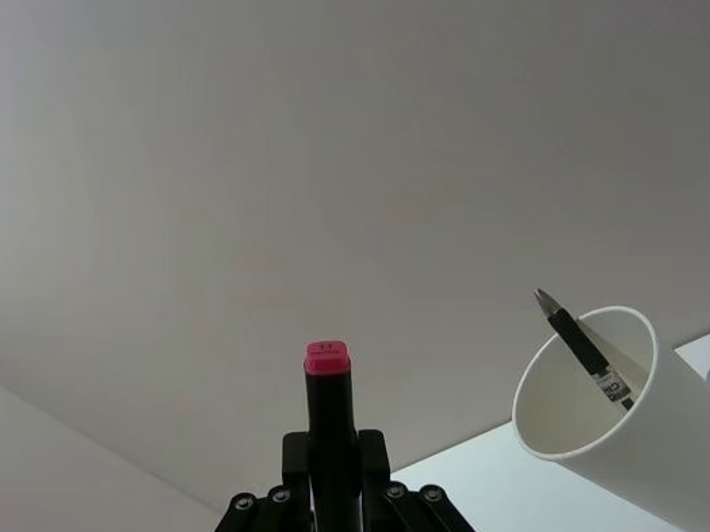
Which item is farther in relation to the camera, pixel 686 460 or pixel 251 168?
pixel 251 168

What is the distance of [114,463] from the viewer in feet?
2.425

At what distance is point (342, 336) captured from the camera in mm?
468

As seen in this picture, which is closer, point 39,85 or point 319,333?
point 39,85

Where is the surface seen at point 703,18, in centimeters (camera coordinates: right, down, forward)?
(15.8, -11.3, 25.7)

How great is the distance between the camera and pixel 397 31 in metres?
0.294

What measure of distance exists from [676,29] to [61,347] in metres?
0.649

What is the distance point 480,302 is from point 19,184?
400 mm

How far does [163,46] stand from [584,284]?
31.6 cm

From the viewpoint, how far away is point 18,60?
0.366 metres

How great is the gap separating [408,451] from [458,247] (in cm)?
27.8

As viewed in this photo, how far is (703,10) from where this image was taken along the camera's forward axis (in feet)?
0.838

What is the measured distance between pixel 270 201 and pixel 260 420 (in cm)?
31.0

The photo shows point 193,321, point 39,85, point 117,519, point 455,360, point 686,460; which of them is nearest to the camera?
point 686,460

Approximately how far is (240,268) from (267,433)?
261 millimetres

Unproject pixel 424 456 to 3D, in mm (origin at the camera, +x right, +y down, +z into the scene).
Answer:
(73, 201, 557)

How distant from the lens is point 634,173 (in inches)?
12.27

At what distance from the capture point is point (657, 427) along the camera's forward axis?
0.762 ft

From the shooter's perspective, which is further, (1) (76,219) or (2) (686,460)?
(1) (76,219)

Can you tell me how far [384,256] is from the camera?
15.72 inches

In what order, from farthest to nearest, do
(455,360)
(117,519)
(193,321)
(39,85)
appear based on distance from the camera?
(117,519) → (193,321) → (455,360) → (39,85)

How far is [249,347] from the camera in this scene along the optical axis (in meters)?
0.513

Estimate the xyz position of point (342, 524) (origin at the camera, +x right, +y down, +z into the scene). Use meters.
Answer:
(-0.004, 0.076, 0.152)
